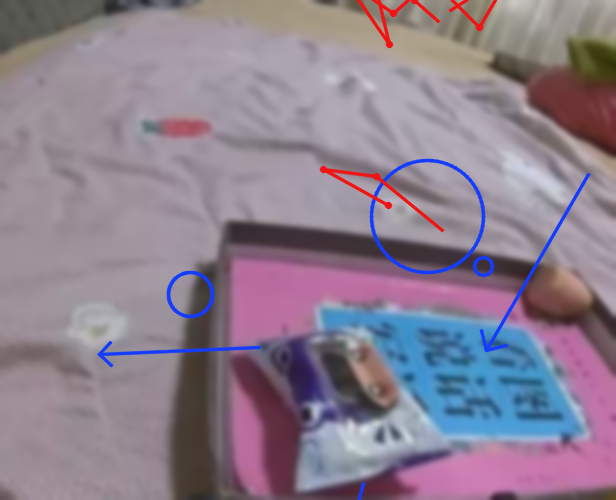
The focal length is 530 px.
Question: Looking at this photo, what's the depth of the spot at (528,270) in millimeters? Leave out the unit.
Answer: 419

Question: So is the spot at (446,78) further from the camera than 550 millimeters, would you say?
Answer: Yep

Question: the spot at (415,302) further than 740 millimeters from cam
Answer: Nope

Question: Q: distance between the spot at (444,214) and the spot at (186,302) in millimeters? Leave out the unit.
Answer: 269

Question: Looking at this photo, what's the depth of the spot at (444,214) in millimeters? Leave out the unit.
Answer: 490

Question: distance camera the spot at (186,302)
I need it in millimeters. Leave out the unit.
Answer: 327

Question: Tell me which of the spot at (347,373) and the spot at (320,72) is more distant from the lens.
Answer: spot at (320,72)

